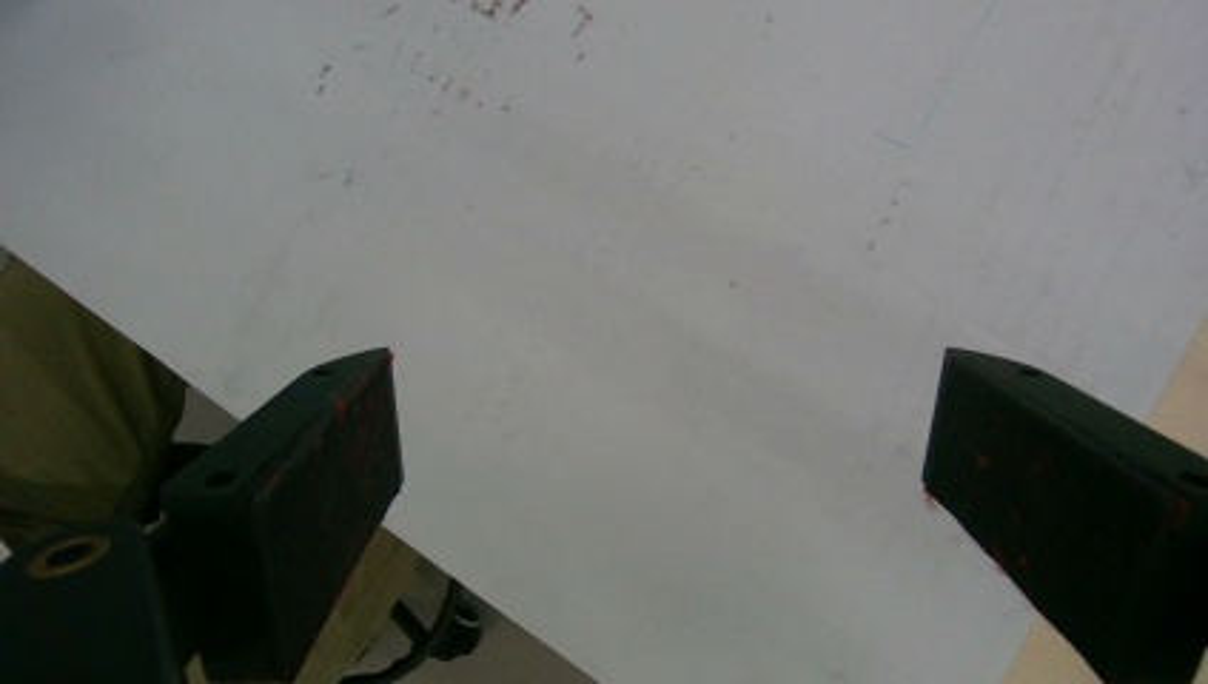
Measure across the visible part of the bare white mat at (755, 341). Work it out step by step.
Actual size ≈ 47.5 cm
Edge pixels: (138, 341), (1186, 341)
Size in the image = 1186 - 138 = 1048 px
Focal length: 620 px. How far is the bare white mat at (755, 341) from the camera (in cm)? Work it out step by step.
Distance = focal length · actual size / size in the image = 620 · 47.5 / 1048 = 28.1 cm
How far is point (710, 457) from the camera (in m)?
0.262
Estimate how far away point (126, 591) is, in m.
0.054
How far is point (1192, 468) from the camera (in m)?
0.064
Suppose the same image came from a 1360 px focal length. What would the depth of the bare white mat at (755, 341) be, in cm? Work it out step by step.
Distance = focal length · actual size / size in the image = 1360 · 47.5 / 1048 = 61.6 cm
